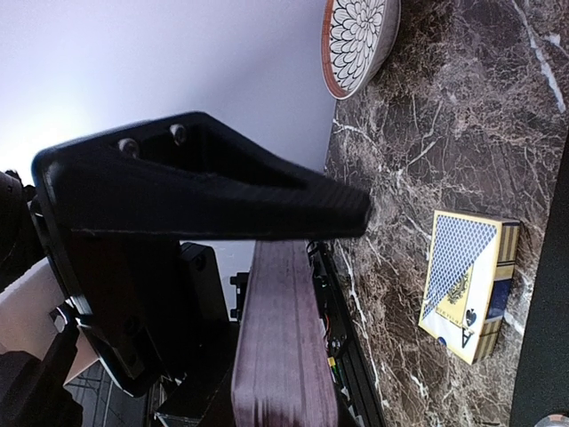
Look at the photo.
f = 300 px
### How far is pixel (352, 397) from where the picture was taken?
Approximately 3 inches.

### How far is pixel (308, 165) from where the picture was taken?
Approximately 22 inches.

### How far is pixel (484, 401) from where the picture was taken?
Approximately 6 inches.

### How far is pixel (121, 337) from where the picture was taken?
Approximately 4 inches.

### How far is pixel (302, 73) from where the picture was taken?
Approximately 18 inches.

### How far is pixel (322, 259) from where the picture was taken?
Approximately 20 inches.

